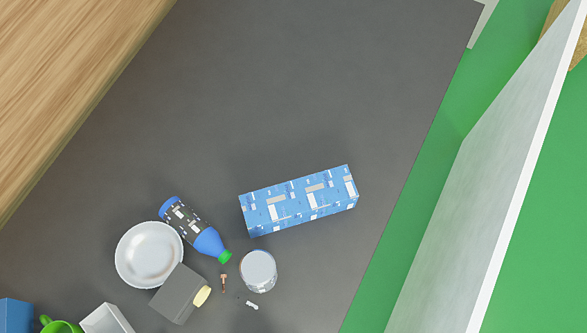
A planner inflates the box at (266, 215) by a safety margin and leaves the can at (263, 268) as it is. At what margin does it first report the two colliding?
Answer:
Around 2 inches.
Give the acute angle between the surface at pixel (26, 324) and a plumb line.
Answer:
Around 0 degrees.
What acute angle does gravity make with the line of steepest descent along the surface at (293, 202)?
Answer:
Around 90 degrees.
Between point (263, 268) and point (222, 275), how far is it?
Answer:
Around 5 inches.
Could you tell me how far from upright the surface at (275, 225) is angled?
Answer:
Around 0 degrees.
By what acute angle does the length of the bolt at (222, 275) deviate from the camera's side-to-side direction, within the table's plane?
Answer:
Around 86 degrees.
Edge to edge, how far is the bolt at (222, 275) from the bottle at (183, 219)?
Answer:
Around 1 inch.
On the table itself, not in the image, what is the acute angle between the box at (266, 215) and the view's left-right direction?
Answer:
Around 17 degrees.
